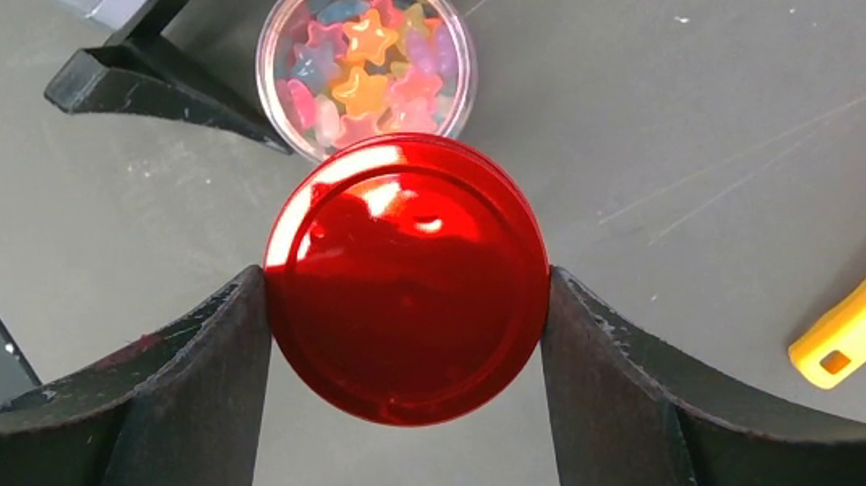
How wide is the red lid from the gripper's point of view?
around 6.0 centimetres
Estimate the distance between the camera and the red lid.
around 13.4 centimetres
